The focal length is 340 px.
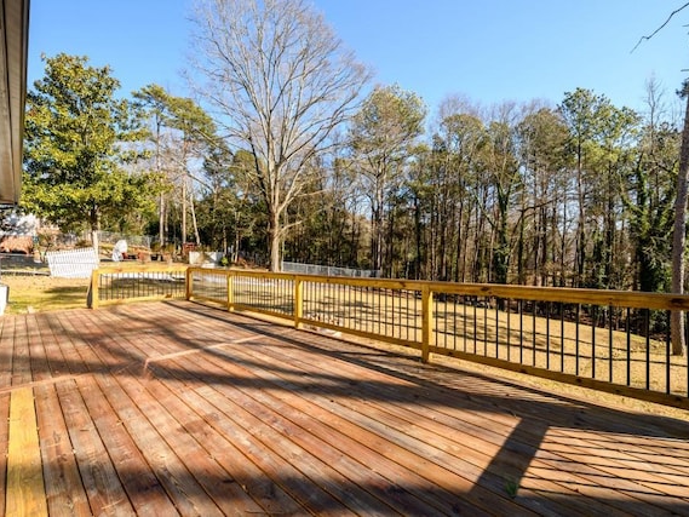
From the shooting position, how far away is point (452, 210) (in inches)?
979

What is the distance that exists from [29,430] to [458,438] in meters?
2.72

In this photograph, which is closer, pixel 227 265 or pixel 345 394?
pixel 345 394

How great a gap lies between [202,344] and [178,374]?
1054 mm

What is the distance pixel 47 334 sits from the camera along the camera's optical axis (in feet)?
15.1

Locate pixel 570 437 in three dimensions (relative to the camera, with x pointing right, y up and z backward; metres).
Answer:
(1.43, -1.13, -2.16)

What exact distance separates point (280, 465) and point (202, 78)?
12708mm

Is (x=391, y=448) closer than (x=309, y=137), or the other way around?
(x=391, y=448)

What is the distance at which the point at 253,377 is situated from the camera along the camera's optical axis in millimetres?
3151

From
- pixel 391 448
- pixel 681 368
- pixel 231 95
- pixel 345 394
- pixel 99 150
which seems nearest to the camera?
pixel 391 448

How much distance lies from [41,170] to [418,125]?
18.1m

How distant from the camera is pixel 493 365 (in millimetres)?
3105

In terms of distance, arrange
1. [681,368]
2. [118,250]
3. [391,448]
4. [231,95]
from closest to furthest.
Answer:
[391,448] → [681,368] → [231,95] → [118,250]

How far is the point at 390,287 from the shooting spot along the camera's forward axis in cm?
390

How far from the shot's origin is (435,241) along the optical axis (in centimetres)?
2619

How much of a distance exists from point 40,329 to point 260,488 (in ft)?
16.9

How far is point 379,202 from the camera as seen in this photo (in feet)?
81.8

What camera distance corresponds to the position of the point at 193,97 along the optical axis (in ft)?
37.9

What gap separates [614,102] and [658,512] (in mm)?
21819

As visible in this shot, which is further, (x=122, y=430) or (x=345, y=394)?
(x=345, y=394)

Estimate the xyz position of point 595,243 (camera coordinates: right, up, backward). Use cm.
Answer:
(1429, 84, -1949)

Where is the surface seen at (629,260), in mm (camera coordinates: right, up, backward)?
(14486, -117, -17413)

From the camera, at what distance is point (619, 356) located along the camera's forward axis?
8.64 metres
